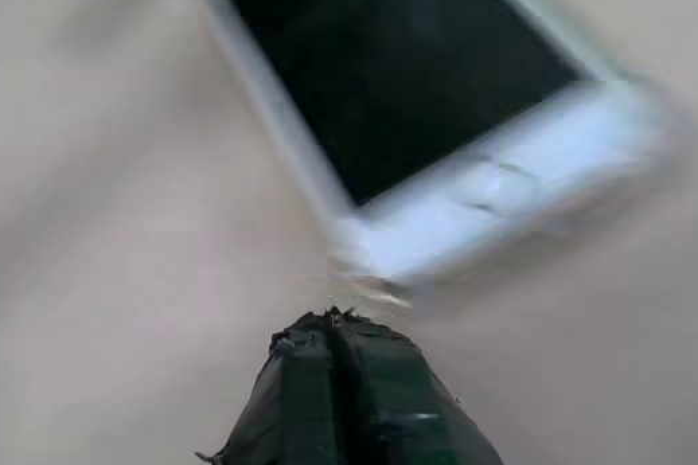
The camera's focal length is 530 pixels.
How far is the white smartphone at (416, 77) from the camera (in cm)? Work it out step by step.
Real span ~ 6.1 cm
Edge pixels: (280, 151), (554, 4)
Span in pixels = sqrt((554 - 280)**2 + (151 - 4)**2) = 311 px
Depth = focal length * real span / span in pixels = 530 * 6.1 / 311 = 10.4 cm
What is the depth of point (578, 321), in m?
0.089
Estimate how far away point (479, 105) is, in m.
0.103
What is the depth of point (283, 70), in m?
0.121
